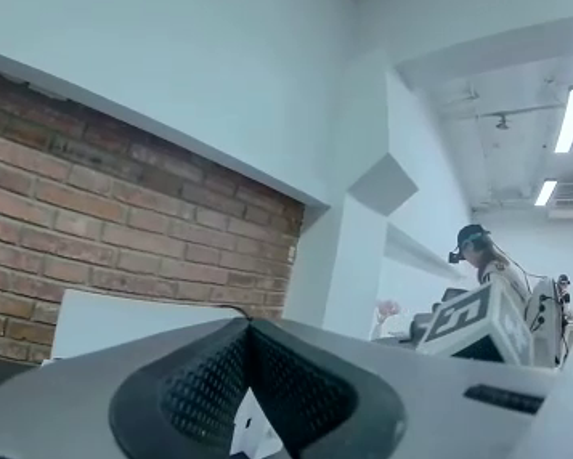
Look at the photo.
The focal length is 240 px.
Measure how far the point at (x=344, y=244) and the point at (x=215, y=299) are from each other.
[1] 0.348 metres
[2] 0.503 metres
[2]
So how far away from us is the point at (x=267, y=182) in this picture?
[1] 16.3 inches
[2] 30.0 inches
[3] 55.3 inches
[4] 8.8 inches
[2]
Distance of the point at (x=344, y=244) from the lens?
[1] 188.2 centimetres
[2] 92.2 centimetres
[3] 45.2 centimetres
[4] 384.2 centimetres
[2]
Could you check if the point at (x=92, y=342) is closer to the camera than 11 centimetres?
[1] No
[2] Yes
[1]
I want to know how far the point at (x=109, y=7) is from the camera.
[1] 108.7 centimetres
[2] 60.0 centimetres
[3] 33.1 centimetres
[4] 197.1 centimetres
[3]
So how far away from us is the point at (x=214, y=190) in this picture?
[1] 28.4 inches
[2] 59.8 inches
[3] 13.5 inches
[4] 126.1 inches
[1]
